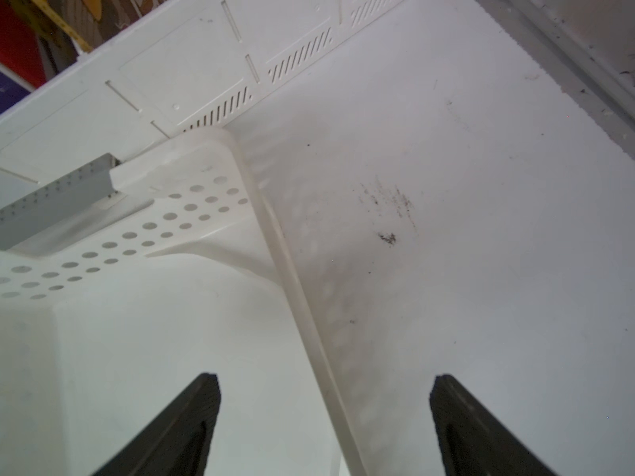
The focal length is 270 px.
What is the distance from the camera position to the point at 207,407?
9.1 cm

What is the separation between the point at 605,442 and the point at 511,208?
138 millimetres

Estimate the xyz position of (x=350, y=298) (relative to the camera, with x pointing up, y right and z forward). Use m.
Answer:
(-0.040, 0.023, 0.187)

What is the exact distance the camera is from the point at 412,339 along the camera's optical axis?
176mm

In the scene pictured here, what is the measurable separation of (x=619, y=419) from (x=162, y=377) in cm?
29.0

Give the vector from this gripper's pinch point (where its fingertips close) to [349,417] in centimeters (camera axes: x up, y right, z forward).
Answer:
(-5.7, 1.9, 7.6)

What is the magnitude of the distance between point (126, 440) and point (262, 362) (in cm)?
10.9

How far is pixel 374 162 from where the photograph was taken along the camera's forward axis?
207 millimetres

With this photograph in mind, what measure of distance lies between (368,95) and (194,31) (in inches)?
5.17

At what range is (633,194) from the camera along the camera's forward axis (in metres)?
0.182

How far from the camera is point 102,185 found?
136 mm

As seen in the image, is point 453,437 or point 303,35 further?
point 303,35

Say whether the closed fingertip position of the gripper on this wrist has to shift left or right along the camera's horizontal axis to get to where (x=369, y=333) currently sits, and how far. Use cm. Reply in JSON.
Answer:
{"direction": "right", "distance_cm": 3.4}

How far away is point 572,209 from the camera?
0.183 m

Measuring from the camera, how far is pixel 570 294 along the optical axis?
172 millimetres

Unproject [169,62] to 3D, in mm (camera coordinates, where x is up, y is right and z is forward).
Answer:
(102, -92, 166)

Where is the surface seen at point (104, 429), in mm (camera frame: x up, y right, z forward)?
(-127, -151, 191)

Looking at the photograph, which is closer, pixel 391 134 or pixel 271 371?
pixel 271 371

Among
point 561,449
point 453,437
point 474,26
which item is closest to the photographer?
point 453,437

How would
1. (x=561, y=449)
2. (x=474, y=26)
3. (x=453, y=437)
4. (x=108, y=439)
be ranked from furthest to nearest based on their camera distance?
(x=474, y=26) → (x=108, y=439) → (x=561, y=449) → (x=453, y=437)

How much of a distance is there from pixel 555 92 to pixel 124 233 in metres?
0.326

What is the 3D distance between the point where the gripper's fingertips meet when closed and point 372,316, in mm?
94

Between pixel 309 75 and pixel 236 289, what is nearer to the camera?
pixel 236 289

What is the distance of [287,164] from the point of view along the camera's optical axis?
215mm

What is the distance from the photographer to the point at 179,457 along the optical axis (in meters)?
0.078

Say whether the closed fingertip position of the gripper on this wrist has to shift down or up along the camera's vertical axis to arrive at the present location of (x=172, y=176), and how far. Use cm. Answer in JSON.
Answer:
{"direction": "up", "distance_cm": 8.0}

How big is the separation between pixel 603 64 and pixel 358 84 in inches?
8.91
